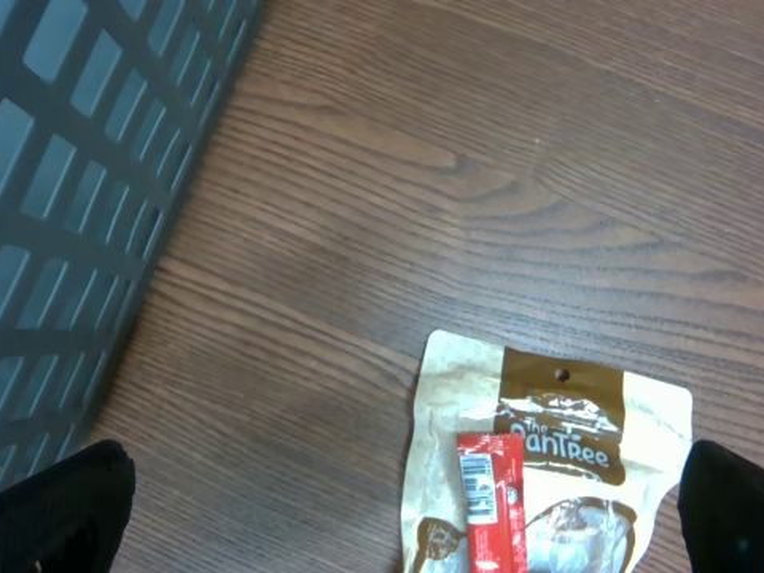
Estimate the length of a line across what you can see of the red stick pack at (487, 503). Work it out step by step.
Real span ≈ 2.8 cm
Edges: (466, 504), (522, 503)
Span in pixels = sqrt((522 - 466)^2 + (504 - 503)^2) = 56 px
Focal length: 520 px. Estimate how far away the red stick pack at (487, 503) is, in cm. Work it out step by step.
Distance = focal length * real span / span in pixels = 520 * 2.8 / 56 = 26.0 cm
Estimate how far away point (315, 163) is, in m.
0.307
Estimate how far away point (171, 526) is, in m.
0.281
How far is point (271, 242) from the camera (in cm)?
30.0
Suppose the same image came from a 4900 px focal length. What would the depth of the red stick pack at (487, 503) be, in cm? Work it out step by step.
Distance = focal length * real span / span in pixels = 4900 * 2.8 / 56 = 245.0 cm
